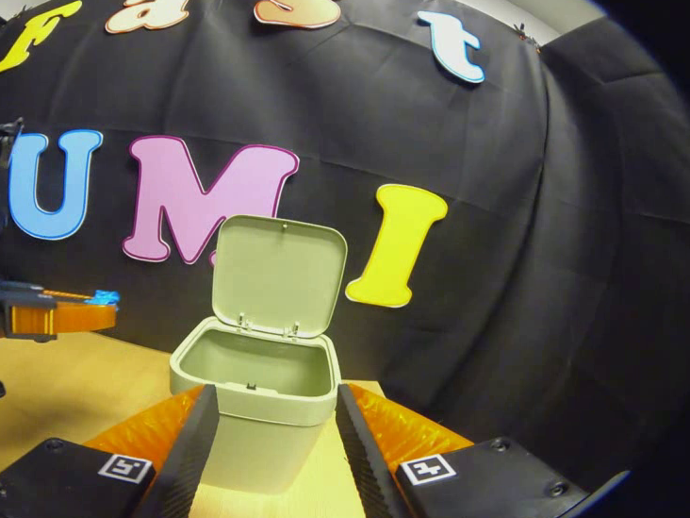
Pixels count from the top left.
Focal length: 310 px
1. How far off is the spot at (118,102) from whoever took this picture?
Maybe 426 mm.
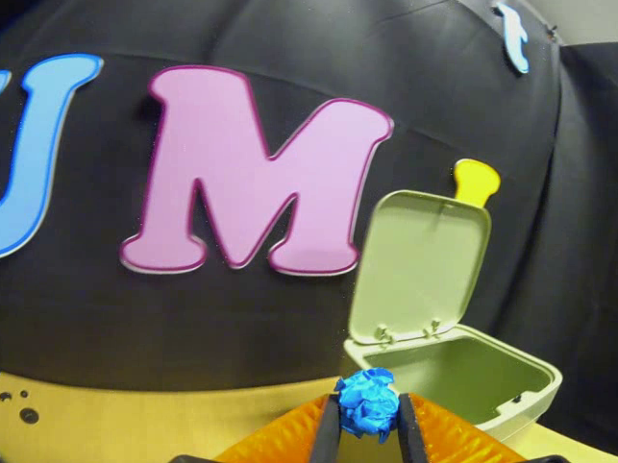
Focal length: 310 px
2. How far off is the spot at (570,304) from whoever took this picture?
Maybe 661 mm.
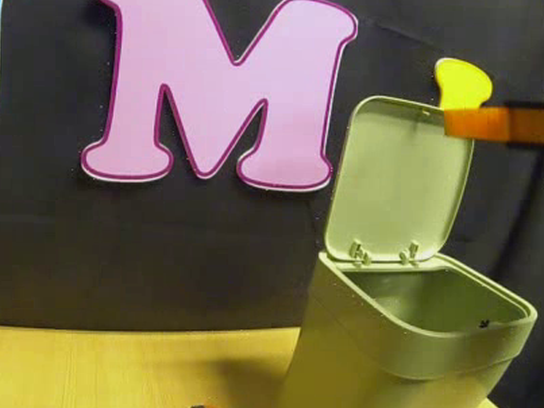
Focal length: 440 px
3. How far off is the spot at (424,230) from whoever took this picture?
Maybe 557 mm.
